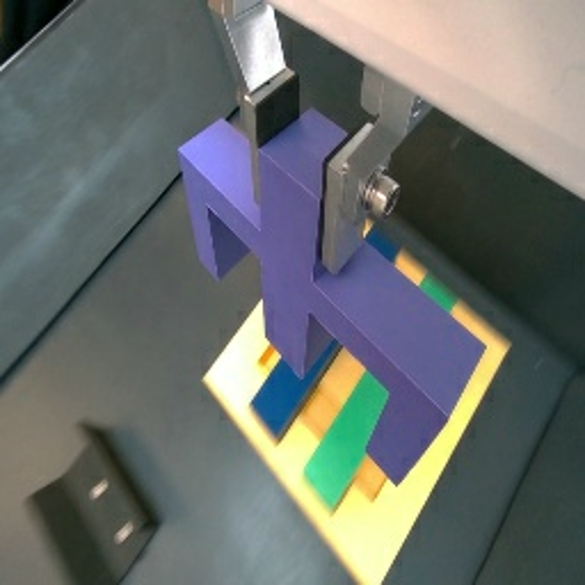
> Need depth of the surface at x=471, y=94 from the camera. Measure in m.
0.065 metres
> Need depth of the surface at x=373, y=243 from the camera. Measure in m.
0.390 metres
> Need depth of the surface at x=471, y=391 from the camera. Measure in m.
0.360 metres
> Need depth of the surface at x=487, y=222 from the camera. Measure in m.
0.400 metres
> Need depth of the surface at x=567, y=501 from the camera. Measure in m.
0.336 metres
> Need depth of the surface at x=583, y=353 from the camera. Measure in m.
0.387 metres
